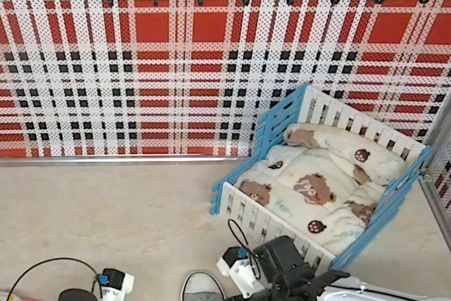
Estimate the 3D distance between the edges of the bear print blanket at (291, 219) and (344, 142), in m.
0.206
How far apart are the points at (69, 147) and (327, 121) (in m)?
0.626
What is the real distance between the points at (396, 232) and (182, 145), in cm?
53.6
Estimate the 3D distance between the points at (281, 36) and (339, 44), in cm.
12.6
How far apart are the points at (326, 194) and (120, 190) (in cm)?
46.1
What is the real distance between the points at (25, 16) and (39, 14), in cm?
3.3
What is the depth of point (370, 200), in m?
1.041
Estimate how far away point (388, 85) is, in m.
1.120
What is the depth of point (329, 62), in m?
1.085
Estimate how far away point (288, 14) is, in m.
0.994
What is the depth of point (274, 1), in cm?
96.6
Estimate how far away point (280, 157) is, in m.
1.096
